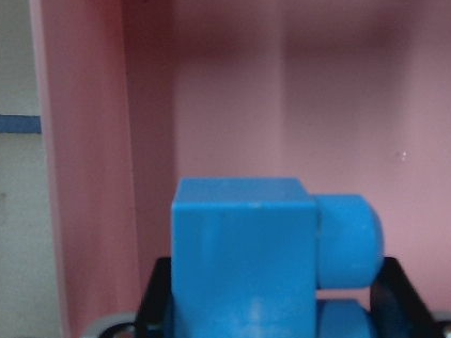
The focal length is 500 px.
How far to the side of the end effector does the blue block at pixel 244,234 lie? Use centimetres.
left 1.2 centimetres
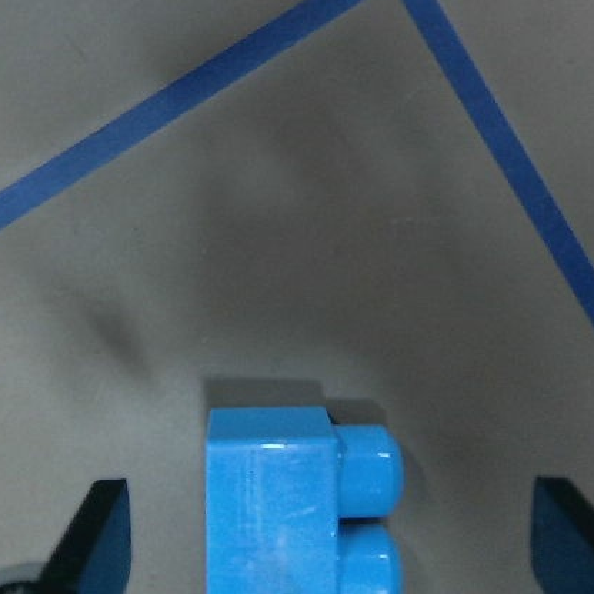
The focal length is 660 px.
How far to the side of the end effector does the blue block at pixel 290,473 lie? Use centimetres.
left 1.1 centimetres
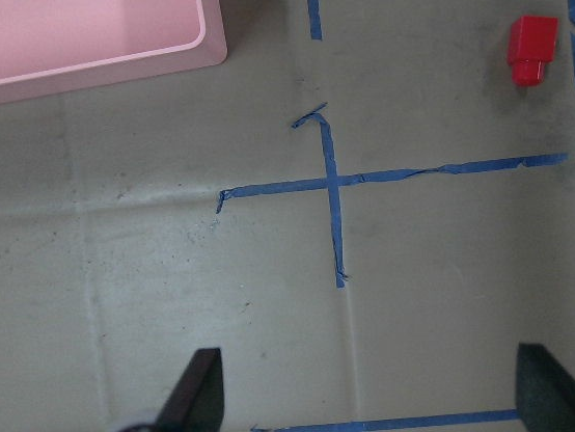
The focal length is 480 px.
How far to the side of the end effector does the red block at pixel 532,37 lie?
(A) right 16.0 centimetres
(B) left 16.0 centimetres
(A) right 16.0 centimetres
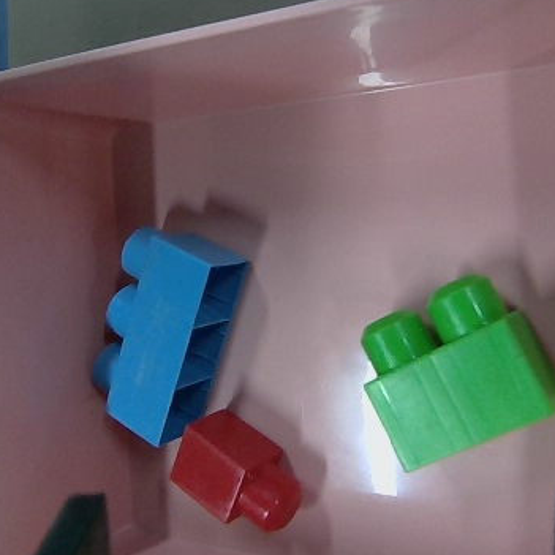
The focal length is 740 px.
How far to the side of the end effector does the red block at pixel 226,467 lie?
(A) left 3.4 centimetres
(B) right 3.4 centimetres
(A) left 3.4 centimetres
